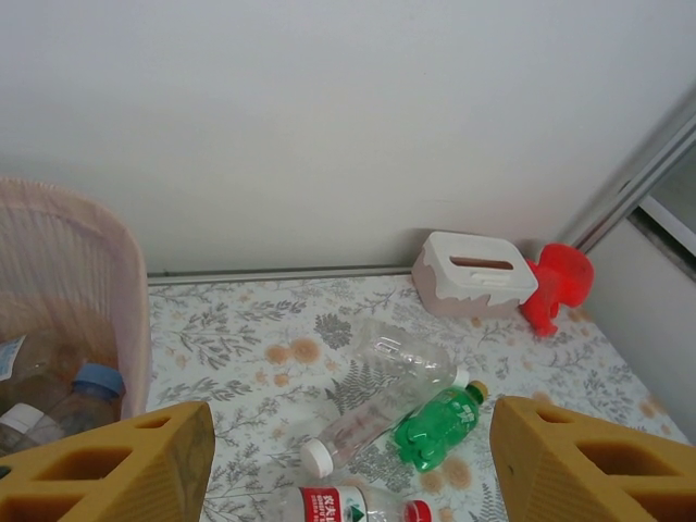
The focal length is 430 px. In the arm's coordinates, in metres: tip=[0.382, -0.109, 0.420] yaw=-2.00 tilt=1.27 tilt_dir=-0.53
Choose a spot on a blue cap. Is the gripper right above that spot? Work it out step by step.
Blue cap: pixel (100, 382)
Going straight down, the gripper lands: below the image
Offset right in the image ≈ -0.114 m
Offset up in the image ≈ 0.112 m
Image right, in the arm's axes = (cos(yaw), sin(yaw)) = (cos(-2.00), sin(-2.00)) = (-0.416, -0.909)
Image up, in the arm's axes = (-sin(yaw), cos(yaw)) = (0.909, -0.416)
Move = offset right × image right + offset up × image up = -0.114 × (-0.416, -0.909) + 0.112 × (0.909, -0.416) = (0.149, 0.057) m
Goal = tip + move = (0.382, -0.109) + (0.149, 0.057) = (0.531, -0.052) m
Distance to move = √(0.149² + 0.057²) = 0.160 m
Lined up (within 0.02 m)? 0.160 ≥ 0.02, so no
